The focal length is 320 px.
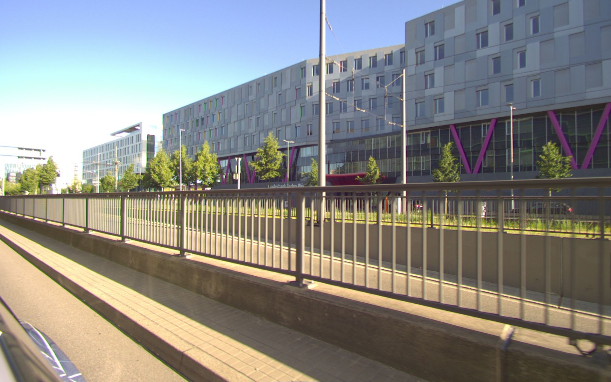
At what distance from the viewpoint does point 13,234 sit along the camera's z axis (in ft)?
38.7

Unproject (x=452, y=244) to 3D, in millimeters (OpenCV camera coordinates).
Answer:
(4556, 1588, 9547)

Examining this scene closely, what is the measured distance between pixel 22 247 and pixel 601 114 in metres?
48.6

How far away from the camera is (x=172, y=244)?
1367 centimetres

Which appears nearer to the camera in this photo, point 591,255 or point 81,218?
point 591,255

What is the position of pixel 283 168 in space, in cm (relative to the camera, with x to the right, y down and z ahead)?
(-308, -364, 5488)

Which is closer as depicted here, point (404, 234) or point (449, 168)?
point (404, 234)

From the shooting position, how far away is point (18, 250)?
836 centimetres

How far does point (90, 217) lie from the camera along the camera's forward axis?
7.81 m

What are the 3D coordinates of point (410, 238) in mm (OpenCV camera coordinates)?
(3607, 1531, 10385)

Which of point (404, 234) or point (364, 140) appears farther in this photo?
point (364, 140)

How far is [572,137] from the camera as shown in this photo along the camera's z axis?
36.0 meters

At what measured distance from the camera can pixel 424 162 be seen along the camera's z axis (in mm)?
47012

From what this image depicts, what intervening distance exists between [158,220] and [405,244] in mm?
7954

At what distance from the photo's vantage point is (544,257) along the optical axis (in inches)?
318

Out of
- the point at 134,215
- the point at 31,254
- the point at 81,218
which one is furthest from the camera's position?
the point at 81,218

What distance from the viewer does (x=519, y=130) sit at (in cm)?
3926

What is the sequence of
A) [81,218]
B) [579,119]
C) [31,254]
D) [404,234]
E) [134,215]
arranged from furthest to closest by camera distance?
[579,119]
[404,234]
[81,218]
[31,254]
[134,215]

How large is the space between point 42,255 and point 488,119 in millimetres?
46497

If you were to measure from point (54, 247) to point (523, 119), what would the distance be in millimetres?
49745

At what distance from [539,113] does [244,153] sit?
55041mm

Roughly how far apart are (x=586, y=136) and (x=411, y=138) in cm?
1980

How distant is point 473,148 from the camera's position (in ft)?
140
